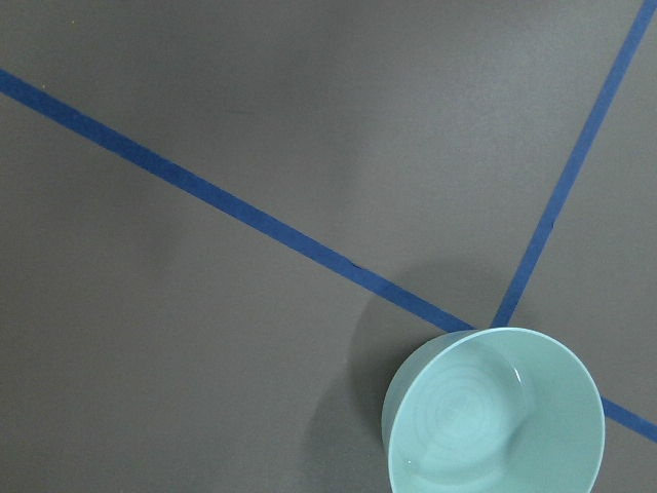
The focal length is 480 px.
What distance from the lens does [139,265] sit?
241mm

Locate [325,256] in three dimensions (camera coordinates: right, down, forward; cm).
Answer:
(-0.1, 0.4, 25.9)

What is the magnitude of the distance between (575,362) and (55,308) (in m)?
0.26

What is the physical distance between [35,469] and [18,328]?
0.234ft

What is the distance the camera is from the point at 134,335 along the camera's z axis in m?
0.24

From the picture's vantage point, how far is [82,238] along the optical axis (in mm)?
236

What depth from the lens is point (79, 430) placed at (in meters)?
0.24

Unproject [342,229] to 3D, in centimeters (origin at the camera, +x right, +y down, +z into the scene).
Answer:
(0.8, -1.0, 26.1)

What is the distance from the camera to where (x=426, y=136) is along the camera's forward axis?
0.27 meters

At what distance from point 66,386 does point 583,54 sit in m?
0.34

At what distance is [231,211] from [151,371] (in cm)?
9.2

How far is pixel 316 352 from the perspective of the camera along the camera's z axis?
26.0 centimetres

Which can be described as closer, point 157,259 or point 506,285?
point 157,259

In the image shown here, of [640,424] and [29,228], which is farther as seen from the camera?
[640,424]

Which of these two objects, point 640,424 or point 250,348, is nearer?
point 250,348

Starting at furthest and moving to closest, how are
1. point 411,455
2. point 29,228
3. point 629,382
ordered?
point 629,382, point 411,455, point 29,228

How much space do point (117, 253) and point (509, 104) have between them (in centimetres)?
23.1

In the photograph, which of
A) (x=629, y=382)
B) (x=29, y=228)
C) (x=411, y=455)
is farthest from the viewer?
(x=629, y=382)

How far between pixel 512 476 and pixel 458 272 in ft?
0.39

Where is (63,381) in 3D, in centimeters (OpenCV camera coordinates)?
(-13.2, 6.6, 23.6)

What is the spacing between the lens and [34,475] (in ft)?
0.77

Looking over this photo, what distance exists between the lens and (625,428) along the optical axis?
0.976 ft

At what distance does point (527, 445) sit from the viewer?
27.4 centimetres
